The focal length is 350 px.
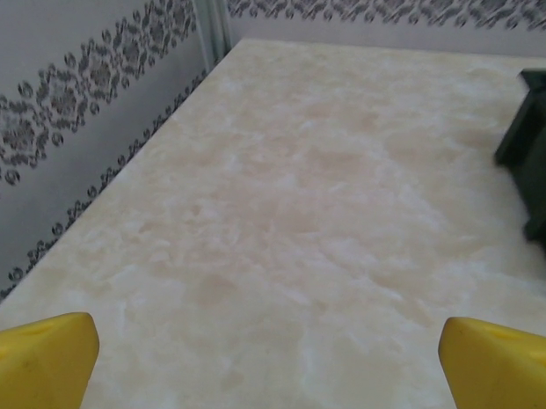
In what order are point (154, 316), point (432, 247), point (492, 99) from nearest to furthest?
point (154, 316)
point (432, 247)
point (492, 99)

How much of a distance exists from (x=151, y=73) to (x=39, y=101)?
0.572ft

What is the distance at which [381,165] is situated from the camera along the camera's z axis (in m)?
0.348

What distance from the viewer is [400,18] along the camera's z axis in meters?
0.486

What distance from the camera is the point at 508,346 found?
74 mm

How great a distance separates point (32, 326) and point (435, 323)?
0.237 m

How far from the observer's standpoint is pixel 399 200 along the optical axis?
31.6 centimetres

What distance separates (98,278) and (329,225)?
199 millimetres

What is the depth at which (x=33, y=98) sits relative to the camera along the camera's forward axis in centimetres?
32.0

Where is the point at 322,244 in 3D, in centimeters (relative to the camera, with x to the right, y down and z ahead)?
(4.1, 3.3, 29.0)

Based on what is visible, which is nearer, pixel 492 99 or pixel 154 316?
pixel 154 316

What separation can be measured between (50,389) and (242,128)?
0.361 m

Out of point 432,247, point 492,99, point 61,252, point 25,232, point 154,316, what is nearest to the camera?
point 154,316

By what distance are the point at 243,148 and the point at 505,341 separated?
0.333 m

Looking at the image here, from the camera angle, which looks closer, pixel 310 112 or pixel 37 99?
pixel 37 99

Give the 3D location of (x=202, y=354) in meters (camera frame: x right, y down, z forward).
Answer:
(-0.048, 0.102, 0.234)

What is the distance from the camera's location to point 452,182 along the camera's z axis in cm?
32.5

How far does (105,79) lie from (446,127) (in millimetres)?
390

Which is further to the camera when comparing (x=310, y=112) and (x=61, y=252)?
(x=310, y=112)

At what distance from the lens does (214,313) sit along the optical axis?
0.835ft

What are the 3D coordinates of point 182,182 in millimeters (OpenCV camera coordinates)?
(-93, -23, 354)

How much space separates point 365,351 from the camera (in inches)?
8.99

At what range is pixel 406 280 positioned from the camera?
262mm
